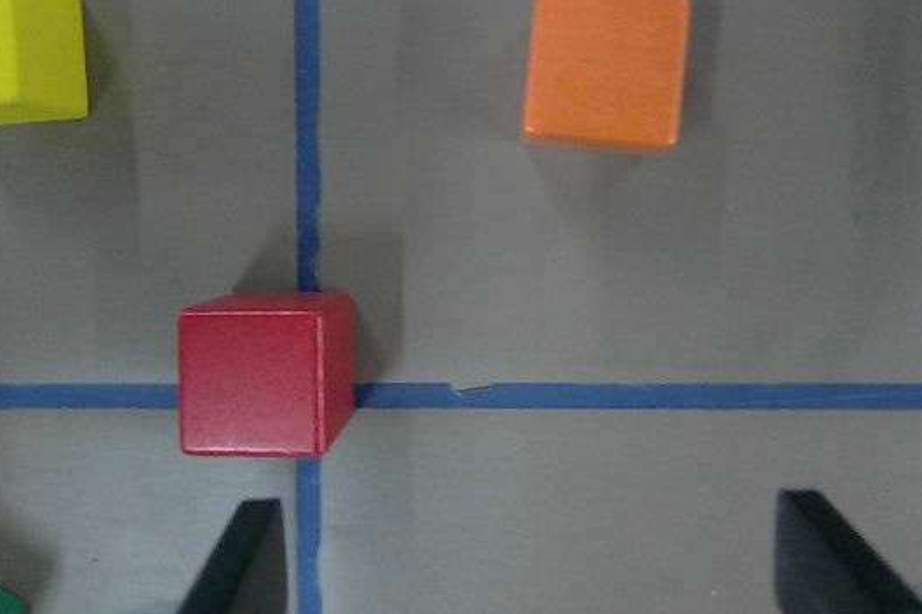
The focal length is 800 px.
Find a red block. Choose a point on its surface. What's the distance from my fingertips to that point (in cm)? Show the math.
Where the fingertips would meet: pixel (526, 517), depth ≈ 16.0 cm
Red block: pixel (265, 376), depth ≈ 24.4 cm
Forward = object depth - fingertip depth = 24.4 - 16.0 = 8.4 cm
Right of the fingertips ≈ -7.3 cm
Down from the fingertips ≈ -1.1 cm
Total distance = √(forward² + right² + down²) = √(8.4² + (-7.3)² + (-1.1)²) = 11.2 cm
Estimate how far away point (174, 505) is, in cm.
29.8
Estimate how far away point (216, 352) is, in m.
0.245
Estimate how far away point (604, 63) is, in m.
0.241
